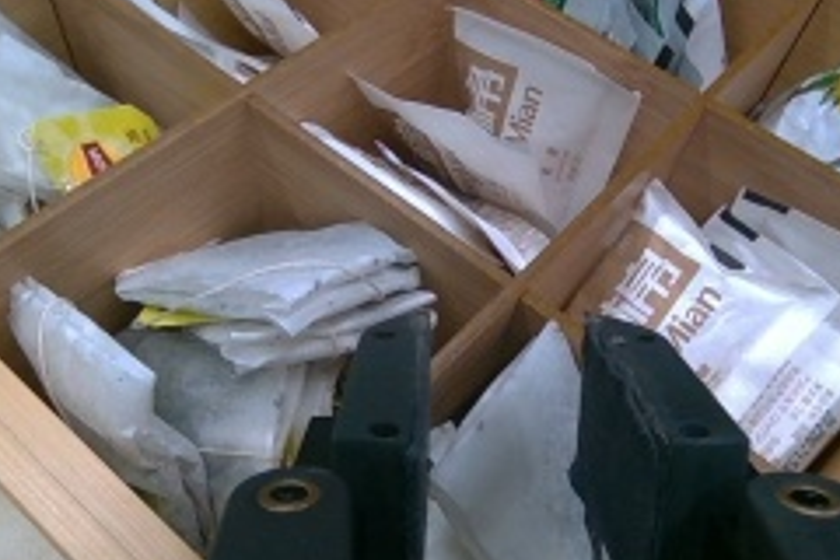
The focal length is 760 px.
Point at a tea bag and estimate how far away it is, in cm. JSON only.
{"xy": [96, 379], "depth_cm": 11.8}
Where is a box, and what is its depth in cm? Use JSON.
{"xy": [236, 176], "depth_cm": 16.3}
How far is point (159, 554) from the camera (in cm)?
10.4
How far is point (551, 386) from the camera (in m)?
0.125
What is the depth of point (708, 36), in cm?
20.6
